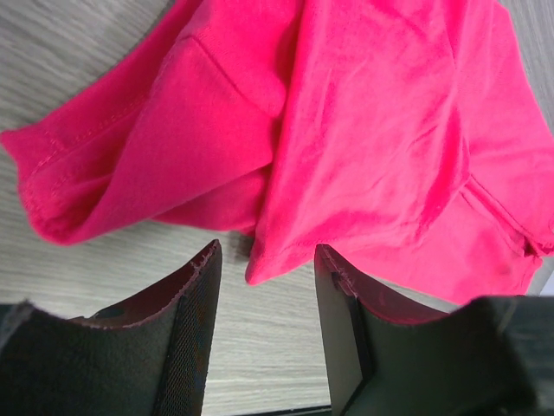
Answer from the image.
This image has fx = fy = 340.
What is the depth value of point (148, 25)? About 124 millimeters.
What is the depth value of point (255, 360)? About 228 millimeters.
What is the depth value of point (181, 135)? About 118 millimeters.
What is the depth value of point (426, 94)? About 206 millimeters.
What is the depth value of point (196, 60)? About 113 millimeters.
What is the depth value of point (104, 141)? About 118 millimeters.
